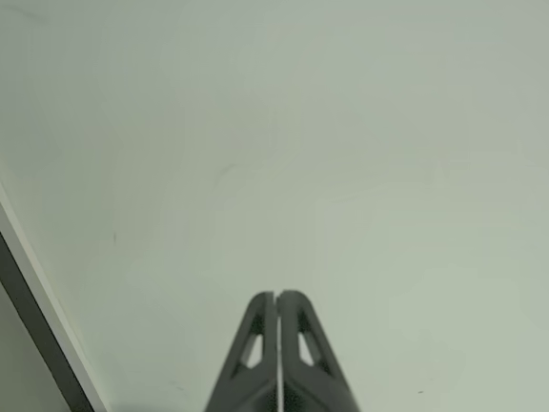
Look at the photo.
[request] Out of pixel (273, 31) and pixel (197, 334), which is closer in? Tell me briefly.
[reply] It looks like pixel (273, 31) is nearer.
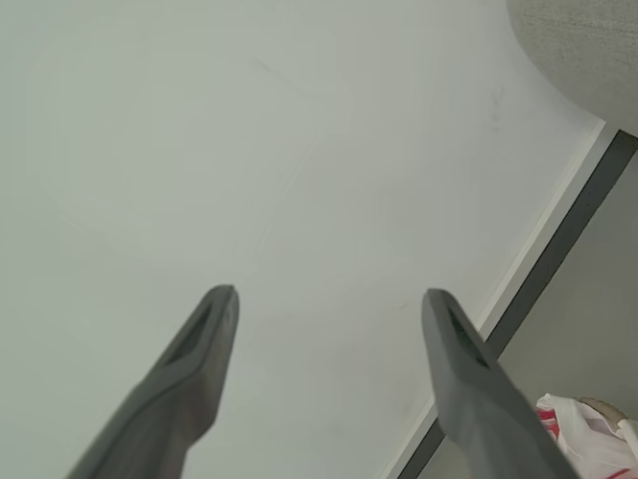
[request] Out of pixel (301, 11) and pixel (624, 191), which is closer in? Tell me briefly.
[reply] It looks like pixel (301, 11) is nearer.
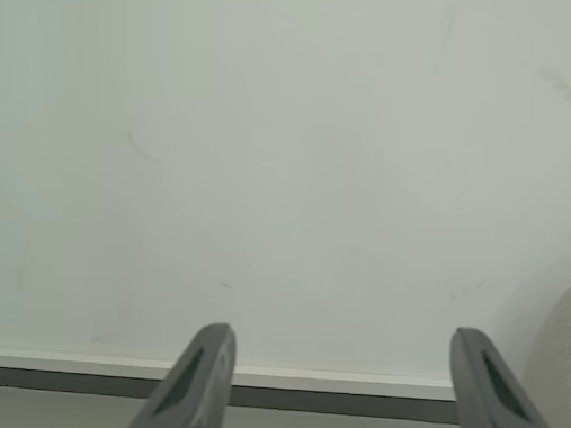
[request] Out of pixel (538, 157) and pixel (226, 291), which is closer in? Tell me briefly.
[reply] It looks like pixel (538, 157) is nearer.
